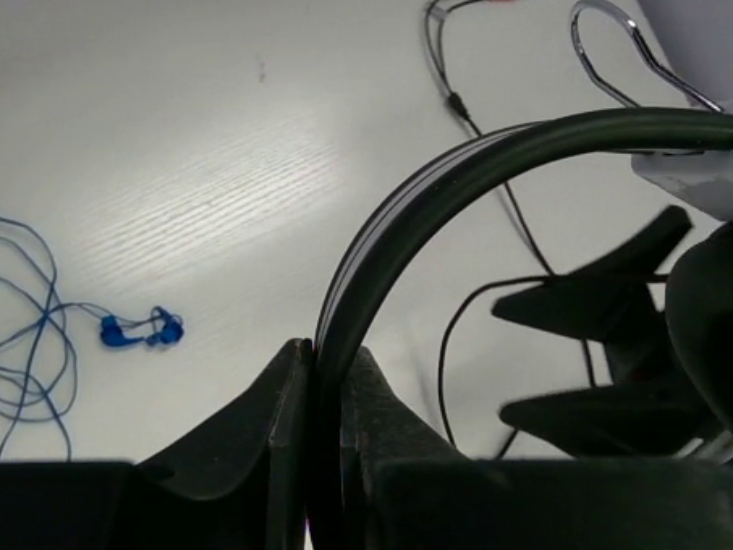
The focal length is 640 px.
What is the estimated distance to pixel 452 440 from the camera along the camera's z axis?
551mm

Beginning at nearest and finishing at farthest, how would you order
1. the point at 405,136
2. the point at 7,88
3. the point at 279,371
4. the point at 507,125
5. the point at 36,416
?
the point at 279,371, the point at 36,416, the point at 7,88, the point at 405,136, the point at 507,125

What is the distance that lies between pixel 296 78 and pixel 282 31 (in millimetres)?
44

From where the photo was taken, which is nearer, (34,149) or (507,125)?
(34,149)

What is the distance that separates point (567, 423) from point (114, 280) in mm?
335

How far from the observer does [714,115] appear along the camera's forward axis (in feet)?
0.419

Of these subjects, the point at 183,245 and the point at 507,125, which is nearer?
the point at 183,245

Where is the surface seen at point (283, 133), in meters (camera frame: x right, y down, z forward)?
(-0.071, -0.121, 0.542)

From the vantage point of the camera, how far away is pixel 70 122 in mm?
479

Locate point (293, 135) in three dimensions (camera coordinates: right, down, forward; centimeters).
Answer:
(-6.3, -12.0, 54.4)

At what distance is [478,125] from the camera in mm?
616

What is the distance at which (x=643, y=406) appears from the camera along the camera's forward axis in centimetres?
31.0

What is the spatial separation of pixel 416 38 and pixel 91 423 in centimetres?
44.4

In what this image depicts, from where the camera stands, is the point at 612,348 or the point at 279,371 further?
the point at 612,348

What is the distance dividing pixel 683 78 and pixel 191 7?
0.559 meters

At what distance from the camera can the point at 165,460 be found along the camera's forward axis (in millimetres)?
78

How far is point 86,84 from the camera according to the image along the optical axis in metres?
0.488

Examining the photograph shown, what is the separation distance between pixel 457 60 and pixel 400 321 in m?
0.264

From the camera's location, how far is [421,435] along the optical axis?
0.288 feet

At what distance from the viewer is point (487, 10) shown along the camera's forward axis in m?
0.645

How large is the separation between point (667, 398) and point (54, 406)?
39.3 cm

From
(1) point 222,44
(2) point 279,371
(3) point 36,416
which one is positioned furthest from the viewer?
(1) point 222,44

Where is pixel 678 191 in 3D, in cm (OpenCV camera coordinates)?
(7.2, -1.9, 14.6)
